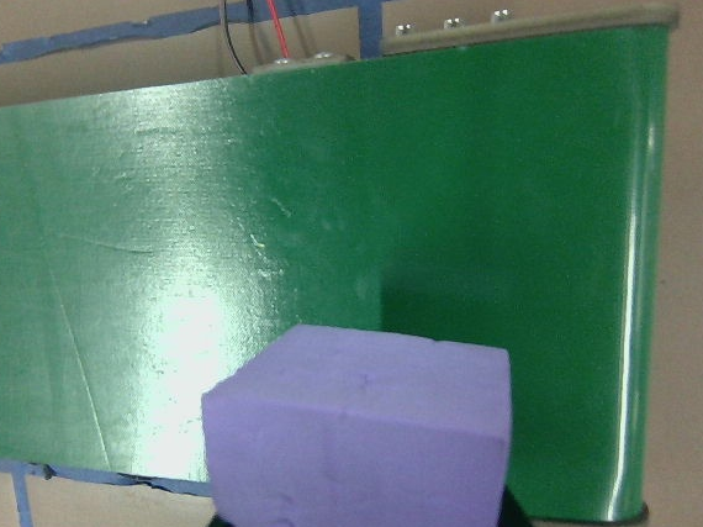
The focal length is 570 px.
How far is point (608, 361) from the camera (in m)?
0.17
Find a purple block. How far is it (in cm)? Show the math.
Location: (359, 443)
Edges: (207, 458), (507, 458)
Span in the image = 507 − 207 = 300 px
Actual span ≈ 6.3 cm
Distance = focal length × actual span ÷ span in the image = 570 × 6.3 ÷ 300 = 12.0 cm
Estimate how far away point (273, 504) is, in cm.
12.5
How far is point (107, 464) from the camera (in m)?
0.24
